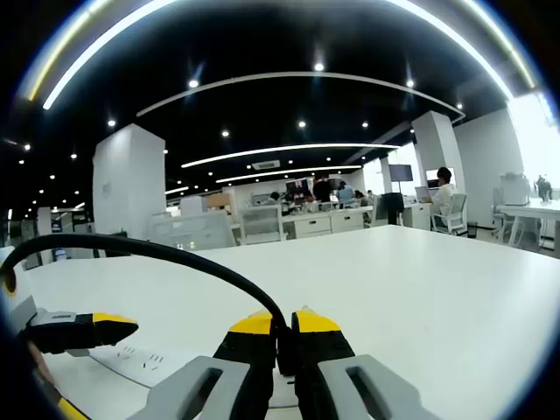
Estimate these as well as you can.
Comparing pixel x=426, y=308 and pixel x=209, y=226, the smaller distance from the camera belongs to pixel x=426, y=308.
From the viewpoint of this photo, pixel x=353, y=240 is 54.9 cm away.
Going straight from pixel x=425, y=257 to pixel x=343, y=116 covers 422.6 cm.
